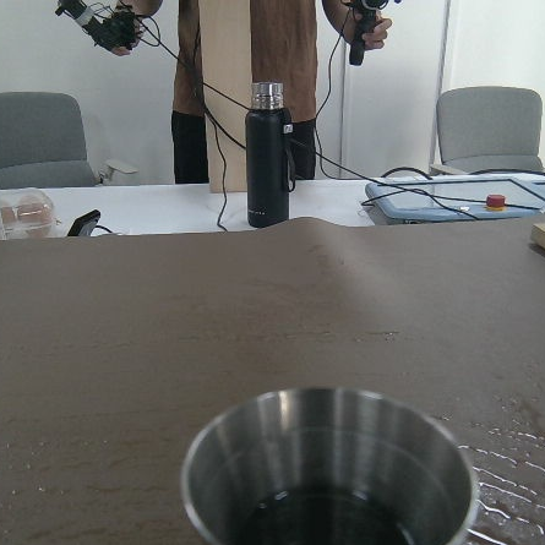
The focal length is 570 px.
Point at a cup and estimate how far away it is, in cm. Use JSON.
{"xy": [316, 486], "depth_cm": 11.7}
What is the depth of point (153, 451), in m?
0.275
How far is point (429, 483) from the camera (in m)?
0.103
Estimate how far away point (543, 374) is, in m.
0.336
